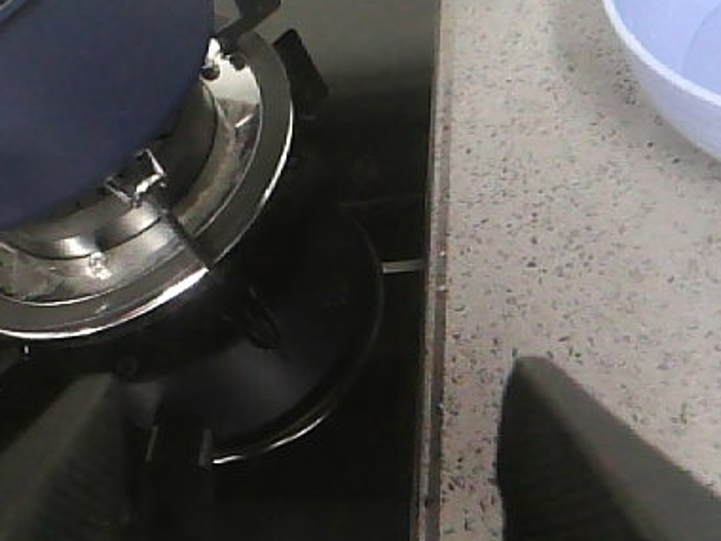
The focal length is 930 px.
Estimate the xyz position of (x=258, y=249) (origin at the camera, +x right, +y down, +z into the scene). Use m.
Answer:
(-0.040, -0.008, 0.366)

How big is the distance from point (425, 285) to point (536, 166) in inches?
2.55

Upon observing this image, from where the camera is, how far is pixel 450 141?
1.222 ft

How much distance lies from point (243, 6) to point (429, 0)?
8.4cm

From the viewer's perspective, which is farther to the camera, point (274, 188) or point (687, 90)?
point (274, 188)

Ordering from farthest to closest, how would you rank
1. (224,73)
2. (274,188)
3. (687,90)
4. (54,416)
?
(224,73) → (274,188) → (687,90) → (54,416)

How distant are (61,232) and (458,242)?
0.156m

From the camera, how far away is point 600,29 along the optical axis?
0.380 metres

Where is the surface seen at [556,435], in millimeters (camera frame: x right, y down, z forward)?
(20, 16, 97)

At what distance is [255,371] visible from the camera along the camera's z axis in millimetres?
337

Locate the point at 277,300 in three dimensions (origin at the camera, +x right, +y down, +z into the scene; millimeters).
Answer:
(-31, 11, 350)

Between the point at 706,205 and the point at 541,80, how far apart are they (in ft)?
0.286

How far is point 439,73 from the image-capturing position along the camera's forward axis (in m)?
0.394

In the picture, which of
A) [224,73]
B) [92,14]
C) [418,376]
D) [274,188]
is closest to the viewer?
[92,14]

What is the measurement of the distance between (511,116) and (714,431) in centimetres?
14.4

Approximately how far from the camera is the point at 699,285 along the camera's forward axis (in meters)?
0.308

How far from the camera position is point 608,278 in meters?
0.319

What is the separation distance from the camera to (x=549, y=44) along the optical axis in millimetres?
383

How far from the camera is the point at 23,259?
38.6 centimetres

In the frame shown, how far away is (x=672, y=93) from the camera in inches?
10.55

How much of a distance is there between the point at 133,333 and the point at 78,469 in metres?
0.275

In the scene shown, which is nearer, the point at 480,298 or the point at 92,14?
the point at 92,14

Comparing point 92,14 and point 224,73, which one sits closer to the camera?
point 92,14
